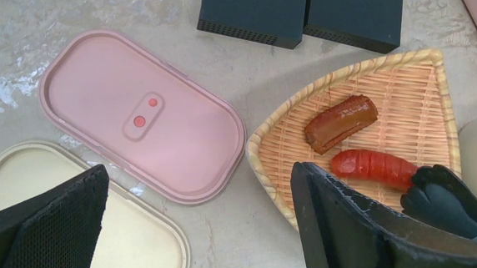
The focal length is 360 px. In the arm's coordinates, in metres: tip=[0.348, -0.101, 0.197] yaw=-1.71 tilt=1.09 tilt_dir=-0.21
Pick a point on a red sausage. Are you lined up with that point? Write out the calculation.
Red sausage: at (358, 164)
Going straight down, the gripper lands at: (186, 183)
Gap right in the picture ≈ 0.151 m
Gap up in the picture ≈ 0.016 m
Picture right, in the arm's axes = (cos(yaw), sin(yaw)) = (cos(-1.71), sin(-1.71)) = (-0.139, -0.990)
Picture up, in the arm's axes = (-sin(yaw), cos(yaw)) = (0.990, -0.139)
Move = gap right * picture right + gap up * picture up = 0.151 * (-0.139, -0.990) + 0.016 * (0.990, -0.139) = (-0.005, -0.152) m
Goal = tip + move = (0.348, -0.101) + (-0.005, -0.152) = (0.343, -0.253) m
Distance to move = sqrt((-0.005)^2 + (-0.152)^2) = 0.152 m
Lined up (within 0.02 m)? 0.152 >= 0.02, so no
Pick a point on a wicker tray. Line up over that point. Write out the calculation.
Wicker tray: at (399, 78)
Going straight down, the gripper lands at: (186, 183)
Gap right in the picture ≈ 0.205 m
Gap up in the picture ≈ 0.100 m
Picture right, in the arm's axes = (cos(yaw), sin(yaw)) = (cos(-1.71), sin(-1.71)) = (-0.139, -0.990)
Picture up, in the arm's axes = (-sin(yaw), cos(yaw)) = (0.990, -0.139)
Move = gap right * picture right + gap up * picture up = 0.205 * (-0.139, -0.990) + 0.100 * (0.990, -0.139) = (0.071, -0.217) m
Goal = tip + move = (0.348, -0.101) + (0.071, -0.217) = (0.419, -0.318) m
Distance to move = sqrt(0.071^2 + (-0.217)^2) = 0.228 m
Lined up before moving (within 0.02 m)? 0.228 >= 0.02, so no
